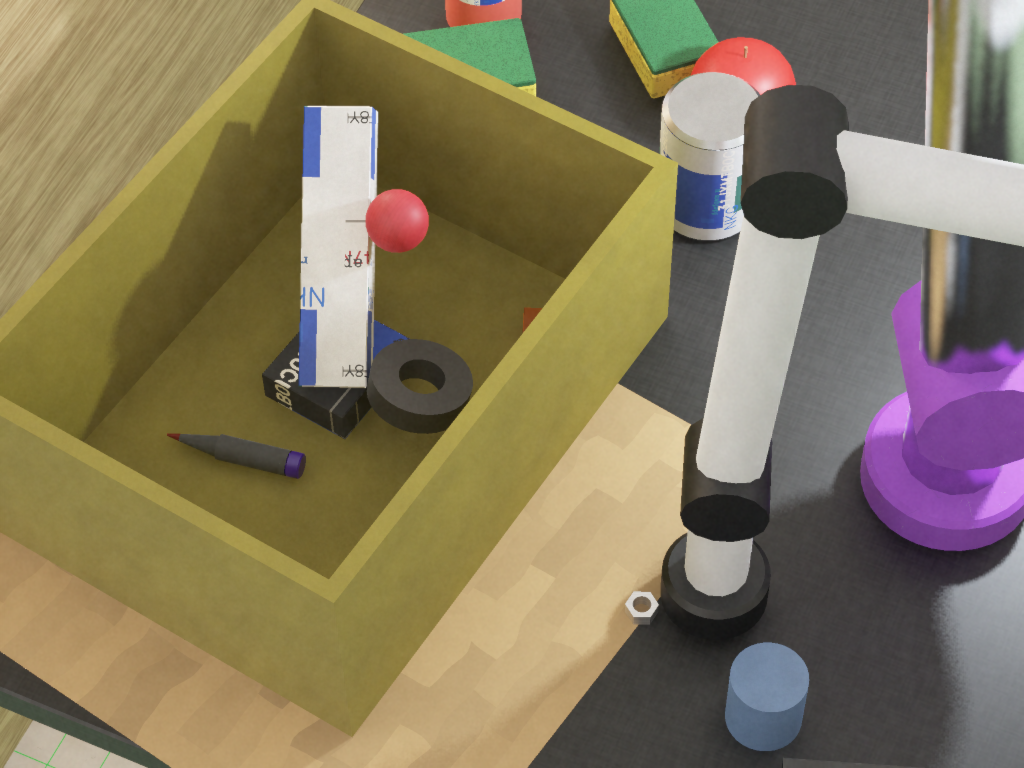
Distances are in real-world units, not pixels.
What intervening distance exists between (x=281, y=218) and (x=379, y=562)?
0.427 meters

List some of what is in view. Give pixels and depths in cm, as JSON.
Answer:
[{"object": "ball", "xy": [396, 221], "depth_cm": 163.4}, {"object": "can", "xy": [707, 152], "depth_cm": 172.5}]

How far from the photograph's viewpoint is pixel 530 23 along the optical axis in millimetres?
1940

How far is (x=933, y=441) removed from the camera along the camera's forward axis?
1.556m

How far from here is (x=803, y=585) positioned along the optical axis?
64.51 inches

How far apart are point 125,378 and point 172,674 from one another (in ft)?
0.759

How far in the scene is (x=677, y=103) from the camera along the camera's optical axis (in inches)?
68.61

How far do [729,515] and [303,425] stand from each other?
35.7 centimetres

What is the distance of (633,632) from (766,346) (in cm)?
31.8

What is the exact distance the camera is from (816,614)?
5.333 ft

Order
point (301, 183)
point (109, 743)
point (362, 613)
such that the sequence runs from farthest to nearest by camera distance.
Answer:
point (301, 183) → point (109, 743) → point (362, 613)

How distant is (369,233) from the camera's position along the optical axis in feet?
5.408

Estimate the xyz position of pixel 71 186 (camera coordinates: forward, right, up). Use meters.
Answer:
(2.270, -0.408, 0.183)

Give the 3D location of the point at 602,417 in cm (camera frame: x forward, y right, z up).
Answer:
(171.9, 6.4, -2.4)

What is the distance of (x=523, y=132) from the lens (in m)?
1.685

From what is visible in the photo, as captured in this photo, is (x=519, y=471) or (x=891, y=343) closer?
(x=519, y=471)

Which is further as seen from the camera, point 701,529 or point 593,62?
point 593,62

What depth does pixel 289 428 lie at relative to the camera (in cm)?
171.3
